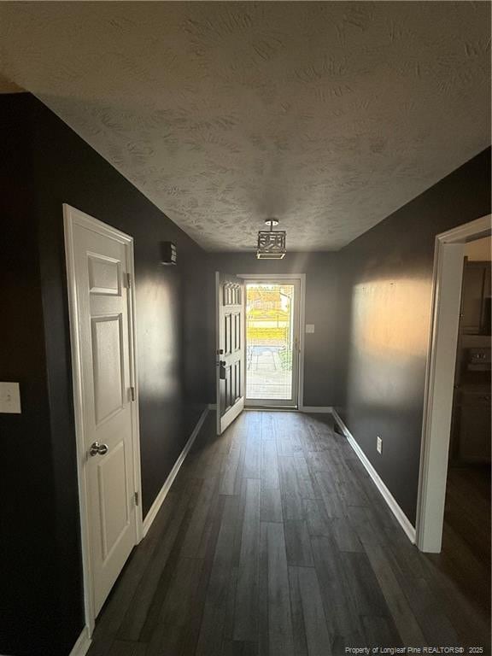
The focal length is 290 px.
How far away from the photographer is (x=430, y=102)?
3.44 ft

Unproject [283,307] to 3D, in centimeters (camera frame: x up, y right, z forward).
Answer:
(32, 58, 458)

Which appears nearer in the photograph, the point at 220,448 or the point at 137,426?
the point at 137,426

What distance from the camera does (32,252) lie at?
3.57 ft

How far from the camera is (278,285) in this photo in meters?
4.50

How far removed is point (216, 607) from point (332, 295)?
11.8ft

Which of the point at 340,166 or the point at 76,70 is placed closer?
the point at 76,70

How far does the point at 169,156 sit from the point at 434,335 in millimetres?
1804

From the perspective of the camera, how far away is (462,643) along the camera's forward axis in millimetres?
1401

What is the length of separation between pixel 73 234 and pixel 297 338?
351cm

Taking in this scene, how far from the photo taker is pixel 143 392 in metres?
2.04

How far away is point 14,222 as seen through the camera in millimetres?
1079

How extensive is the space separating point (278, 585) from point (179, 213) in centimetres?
264

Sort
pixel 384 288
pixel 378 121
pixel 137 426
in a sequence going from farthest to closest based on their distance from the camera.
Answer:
pixel 384 288 > pixel 137 426 > pixel 378 121

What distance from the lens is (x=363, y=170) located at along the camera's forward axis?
5.25 feet

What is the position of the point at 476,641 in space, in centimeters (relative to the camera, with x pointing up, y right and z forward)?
(-152, 112, 141)

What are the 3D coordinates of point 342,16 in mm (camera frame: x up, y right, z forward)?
(799, 249, 749)

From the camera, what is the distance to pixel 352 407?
3367mm

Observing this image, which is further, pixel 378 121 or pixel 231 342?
pixel 231 342

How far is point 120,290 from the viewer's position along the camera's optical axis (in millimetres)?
1694

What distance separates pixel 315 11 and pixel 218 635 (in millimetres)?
2418

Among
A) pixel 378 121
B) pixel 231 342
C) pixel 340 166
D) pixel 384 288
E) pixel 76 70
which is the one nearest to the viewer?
pixel 76 70

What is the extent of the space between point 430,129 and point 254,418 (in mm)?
3635
